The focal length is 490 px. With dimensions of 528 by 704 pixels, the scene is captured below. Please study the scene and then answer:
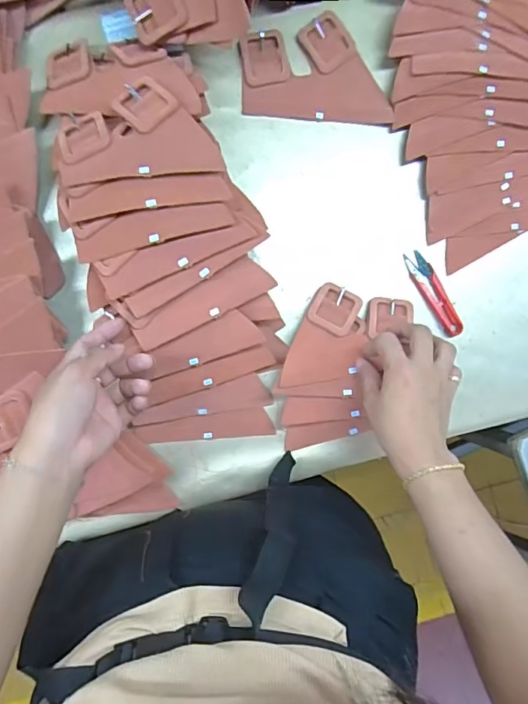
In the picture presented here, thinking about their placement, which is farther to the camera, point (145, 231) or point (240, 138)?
point (240, 138)

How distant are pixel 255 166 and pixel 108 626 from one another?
43.9 cm

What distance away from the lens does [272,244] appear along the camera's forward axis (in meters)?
0.529

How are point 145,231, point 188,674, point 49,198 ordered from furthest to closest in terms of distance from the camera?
point 49,198
point 145,231
point 188,674

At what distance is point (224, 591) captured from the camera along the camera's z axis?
1.100ft

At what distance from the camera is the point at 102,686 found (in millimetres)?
273

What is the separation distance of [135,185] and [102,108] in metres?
0.090

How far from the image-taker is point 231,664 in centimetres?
27.8

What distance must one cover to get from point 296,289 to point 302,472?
19.7 centimetres

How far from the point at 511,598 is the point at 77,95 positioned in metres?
0.559

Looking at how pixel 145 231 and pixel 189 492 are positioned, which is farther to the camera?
pixel 189 492

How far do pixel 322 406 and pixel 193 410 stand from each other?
0.136 meters

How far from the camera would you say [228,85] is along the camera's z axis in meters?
0.514

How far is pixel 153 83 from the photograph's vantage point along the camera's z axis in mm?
458

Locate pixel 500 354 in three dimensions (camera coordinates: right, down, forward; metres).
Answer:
(0.261, 0.003, 0.554)

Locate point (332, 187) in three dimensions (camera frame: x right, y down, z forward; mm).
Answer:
(73, -174, 535)

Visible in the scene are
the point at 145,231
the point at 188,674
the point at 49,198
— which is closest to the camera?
the point at 188,674

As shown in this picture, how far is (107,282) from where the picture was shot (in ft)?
1.494

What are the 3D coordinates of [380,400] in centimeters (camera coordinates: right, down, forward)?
(10.5, 4.4, 44.6)

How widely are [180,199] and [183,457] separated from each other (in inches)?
10.33

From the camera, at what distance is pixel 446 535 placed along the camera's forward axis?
1.254ft

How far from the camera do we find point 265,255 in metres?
0.528

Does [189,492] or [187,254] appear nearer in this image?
[187,254]
